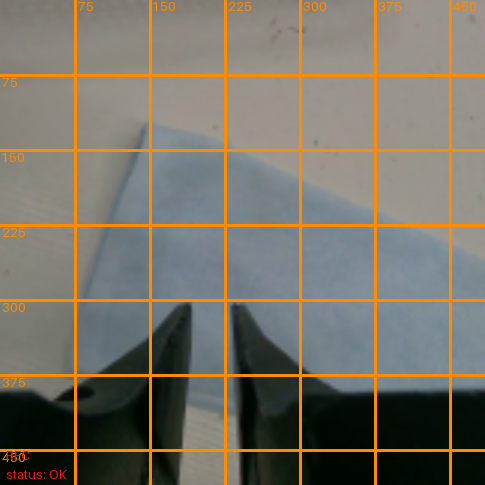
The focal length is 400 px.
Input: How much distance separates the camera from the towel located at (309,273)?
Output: ~275 mm.
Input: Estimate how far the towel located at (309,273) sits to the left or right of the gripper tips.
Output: 61 mm to the right.
